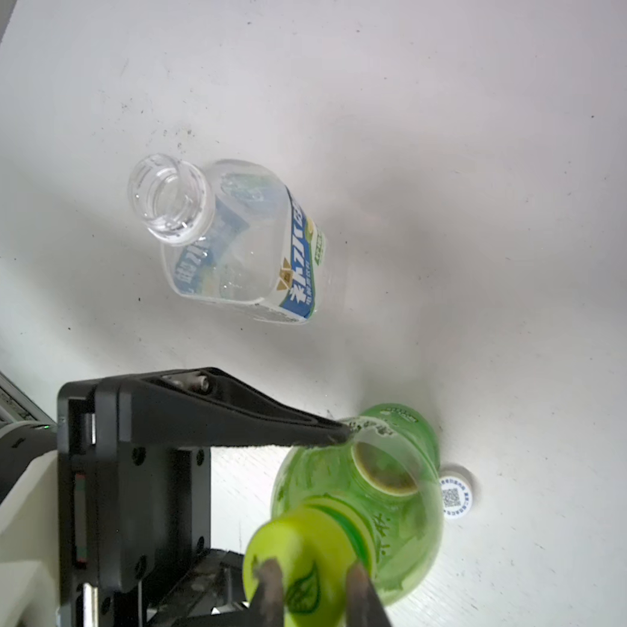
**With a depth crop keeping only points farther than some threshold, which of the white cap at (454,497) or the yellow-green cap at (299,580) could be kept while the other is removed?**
the white cap

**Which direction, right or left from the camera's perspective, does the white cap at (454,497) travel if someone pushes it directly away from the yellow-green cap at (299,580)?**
right

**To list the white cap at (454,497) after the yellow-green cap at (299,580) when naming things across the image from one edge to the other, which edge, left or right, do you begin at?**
left

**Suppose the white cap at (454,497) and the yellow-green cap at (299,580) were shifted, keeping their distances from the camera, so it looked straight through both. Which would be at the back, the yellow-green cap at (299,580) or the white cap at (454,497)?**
the white cap

